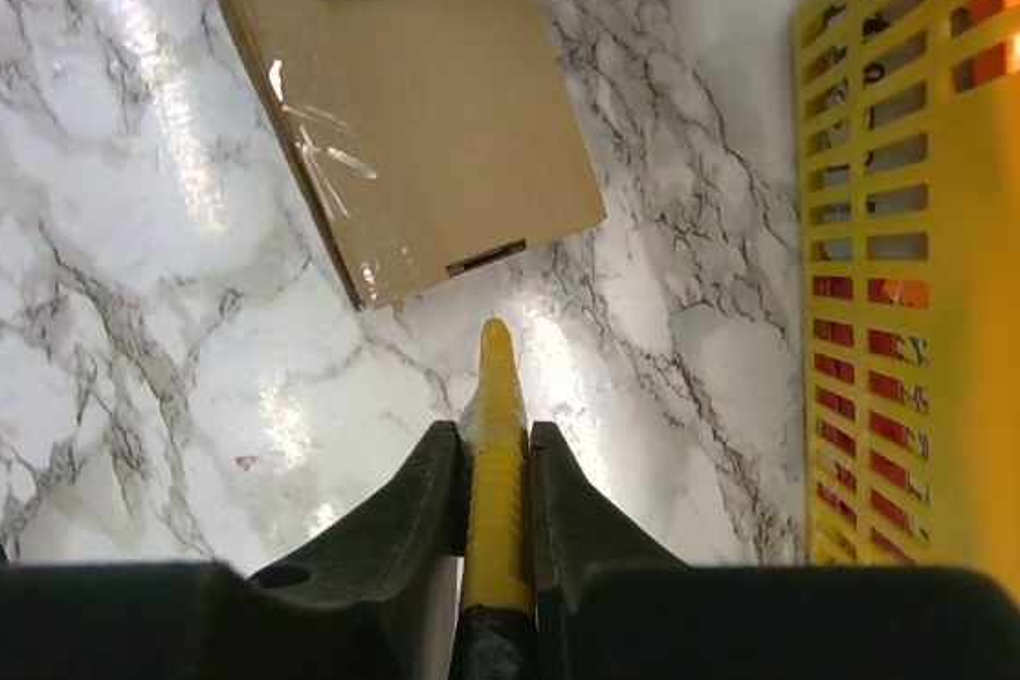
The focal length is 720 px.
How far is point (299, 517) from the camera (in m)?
0.317
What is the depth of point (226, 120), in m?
0.292
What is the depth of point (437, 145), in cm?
25.2
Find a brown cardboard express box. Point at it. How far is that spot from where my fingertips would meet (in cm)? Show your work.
Where the fingertips would meet: at (498, 438), depth ≈ 14.9 cm
Brown cardboard express box: at (410, 81), depth ≈ 24.8 cm
Forward = object depth − fingertip depth = 24.8 − 14.9 = 9.9 cm
Right of the fingertips ≈ -3.5 cm
Down from the fingertips ≈ -11.0 cm
Straight-line distance = √(forward² + right² + down²) = √(9.9² + (-3.5)² + (-11.0)²) = 15.2 cm
